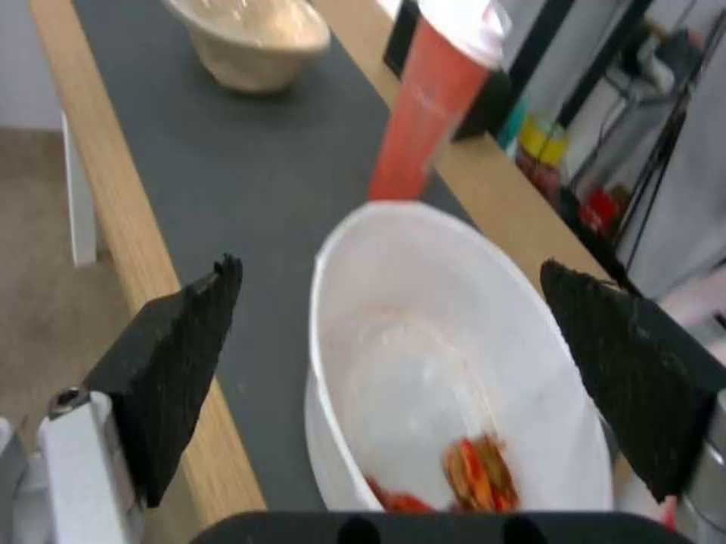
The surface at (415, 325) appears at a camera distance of 37.0 centimeters.
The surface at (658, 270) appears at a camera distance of 247.9 centimeters.
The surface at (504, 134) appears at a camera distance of 96.3 centimeters.
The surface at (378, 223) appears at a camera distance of 30.3 centimeters.
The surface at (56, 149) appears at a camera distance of 118.7 centimeters.
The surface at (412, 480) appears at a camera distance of 30.1 centimeters.
